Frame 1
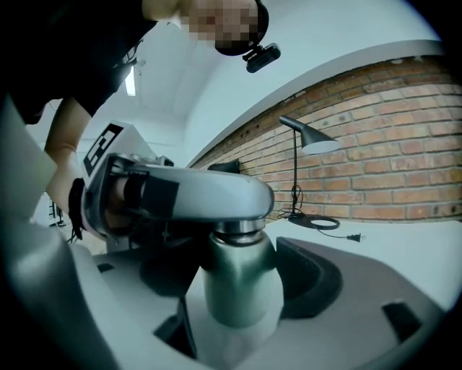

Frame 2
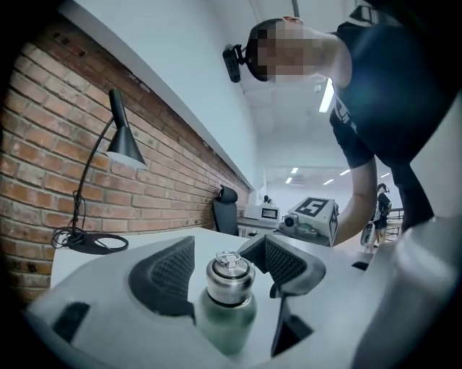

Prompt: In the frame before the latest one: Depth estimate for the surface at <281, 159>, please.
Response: 609 mm.

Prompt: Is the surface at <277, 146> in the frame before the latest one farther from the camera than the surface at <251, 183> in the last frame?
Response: No.

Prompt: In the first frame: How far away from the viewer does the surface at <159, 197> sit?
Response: 51 mm.

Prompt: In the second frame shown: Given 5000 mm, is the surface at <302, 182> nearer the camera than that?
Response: Yes.

